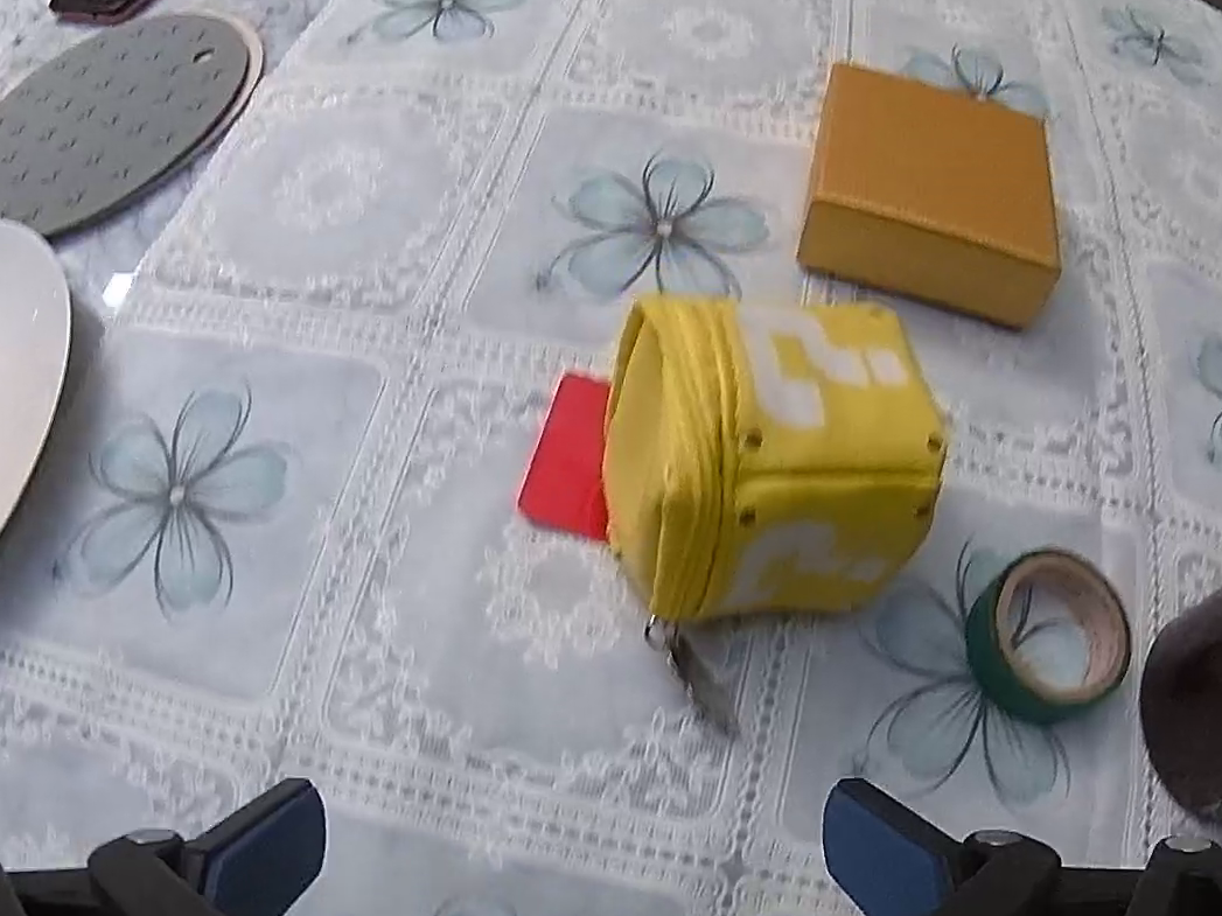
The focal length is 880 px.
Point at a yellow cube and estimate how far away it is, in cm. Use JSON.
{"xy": [770, 441], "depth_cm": 17.7}
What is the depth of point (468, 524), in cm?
25.0
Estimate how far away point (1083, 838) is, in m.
0.215
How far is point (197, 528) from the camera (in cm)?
25.1
